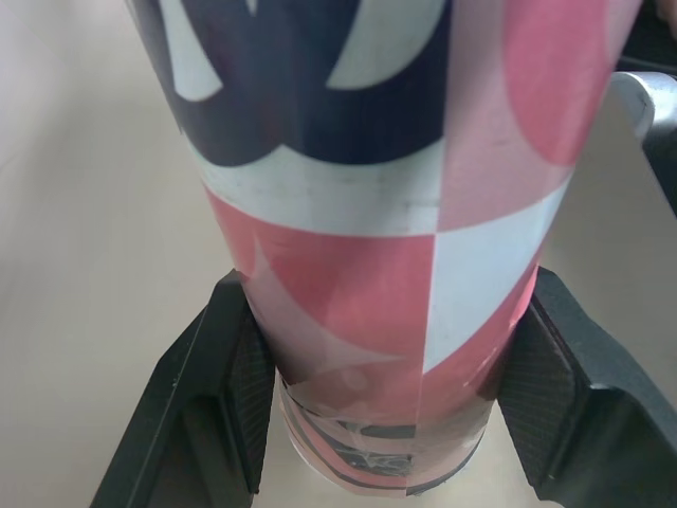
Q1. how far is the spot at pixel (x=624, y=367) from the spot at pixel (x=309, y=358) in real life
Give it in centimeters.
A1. around 4.5 cm

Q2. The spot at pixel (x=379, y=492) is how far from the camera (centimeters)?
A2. around 8.5 cm

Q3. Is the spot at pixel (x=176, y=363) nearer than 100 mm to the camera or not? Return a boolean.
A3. true

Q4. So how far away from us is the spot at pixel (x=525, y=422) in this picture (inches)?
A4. around 2.7 in

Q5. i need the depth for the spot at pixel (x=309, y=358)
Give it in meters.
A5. around 0.062 m

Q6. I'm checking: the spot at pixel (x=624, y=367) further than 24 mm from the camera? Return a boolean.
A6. true

